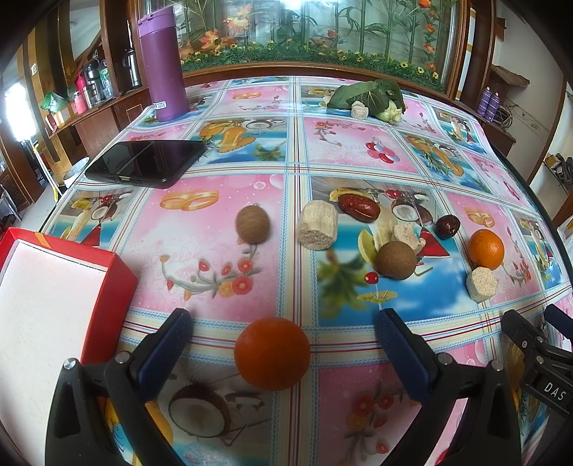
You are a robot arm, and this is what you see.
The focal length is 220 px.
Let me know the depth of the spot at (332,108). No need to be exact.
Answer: ~31 cm
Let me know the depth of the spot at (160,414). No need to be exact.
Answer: ~8 cm
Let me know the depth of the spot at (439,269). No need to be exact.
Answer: ~13 cm
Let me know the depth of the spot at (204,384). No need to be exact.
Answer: ~9 cm
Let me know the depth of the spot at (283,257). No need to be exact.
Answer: ~14 cm
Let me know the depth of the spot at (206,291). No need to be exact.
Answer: ~12 cm
